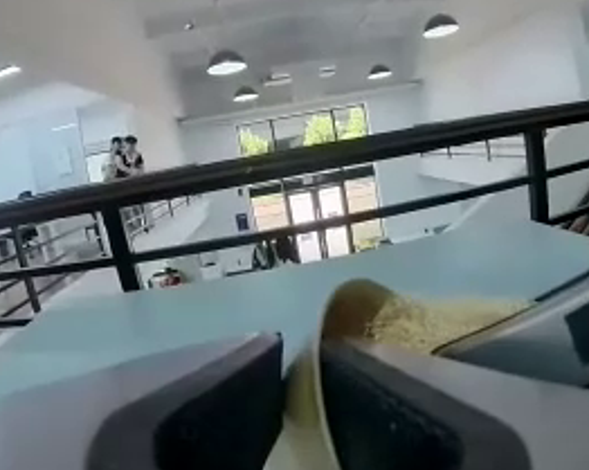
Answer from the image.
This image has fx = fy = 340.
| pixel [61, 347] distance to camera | 53 cm |
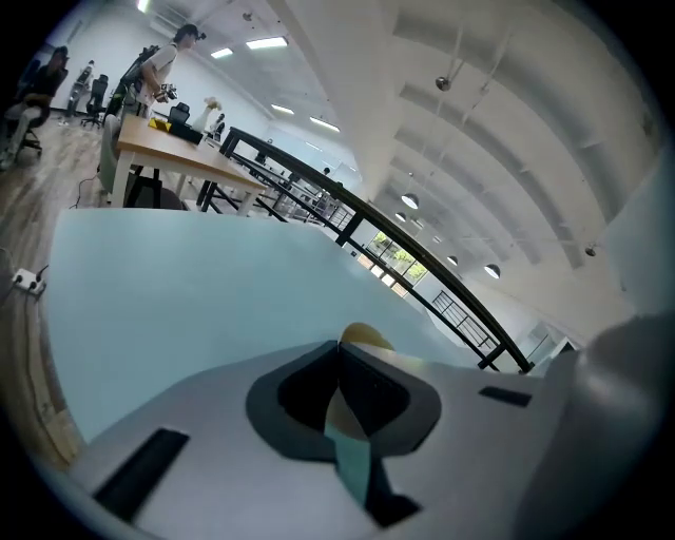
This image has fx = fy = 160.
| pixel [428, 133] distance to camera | 249 cm |
